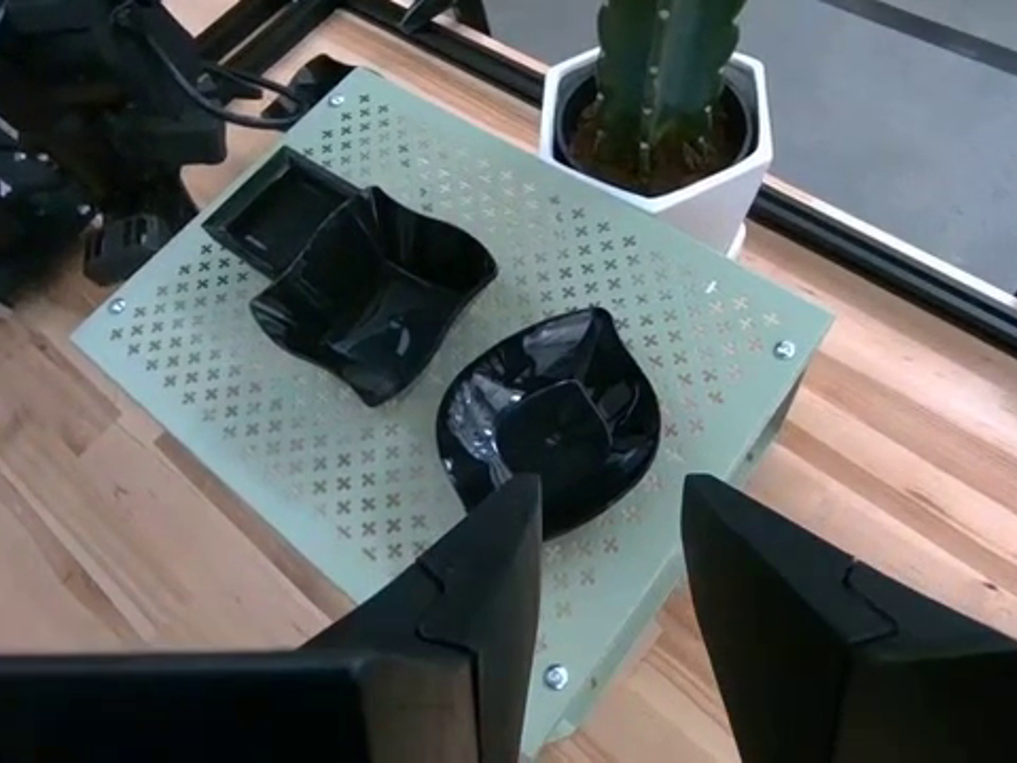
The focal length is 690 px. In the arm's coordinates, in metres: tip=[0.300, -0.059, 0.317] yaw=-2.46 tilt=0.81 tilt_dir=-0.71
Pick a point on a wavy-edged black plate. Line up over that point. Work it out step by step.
Wavy-edged black plate: pixel (549, 410)
Spot straight below the gripper: (678, 645)
Offset right in the image ≈ -0.042 m
Offset up in the image ≈ 0.079 m
Image right, in the arm's axes = (cos(yaw), sin(yaw)) = (cos(-2.46), sin(-2.46)) = (-0.777, -0.630)
Image up, in the arm's axes = (-sin(yaw), cos(yaw)) = (0.630, -0.777)
Move = offset right · image right + offset up · image up = -0.042 · (-0.777, -0.630) + 0.079 · (0.630, -0.777) = (0.082, -0.035) m
Goal = tip + move = (0.300, -0.059) + (0.082, -0.035) = (0.382, -0.094) m
Length of the move = √(0.082² + (-0.035)²) = 0.089 m
Lined up before moving (within 0.02 m)? 0.089 ≥ 0.02, so no
